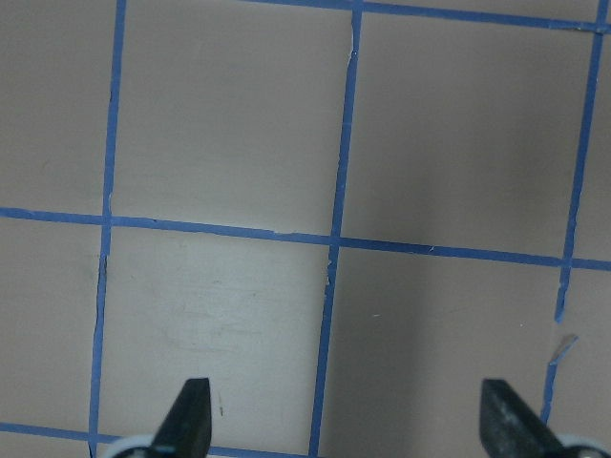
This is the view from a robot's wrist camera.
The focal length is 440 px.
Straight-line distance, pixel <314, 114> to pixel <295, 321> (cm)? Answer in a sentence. distance from pixel <314, 114> to pixel <295, 321> is roughly 21.8 cm
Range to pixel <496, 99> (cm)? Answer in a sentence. Pixel <496, 99> lies at roughly 45.1 cm from the camera.
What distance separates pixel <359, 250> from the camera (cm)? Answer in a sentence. Pixel <359, 250> lies at roughly 46.5 cm from the camera.
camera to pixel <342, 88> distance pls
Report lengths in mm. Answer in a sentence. Along the camera's viewing axis, pixel <342, 88> is 455 mm out.
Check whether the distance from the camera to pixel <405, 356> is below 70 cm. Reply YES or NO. YES
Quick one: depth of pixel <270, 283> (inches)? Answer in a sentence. The camera is separated from pixel <270, 283> by 18.5 in.
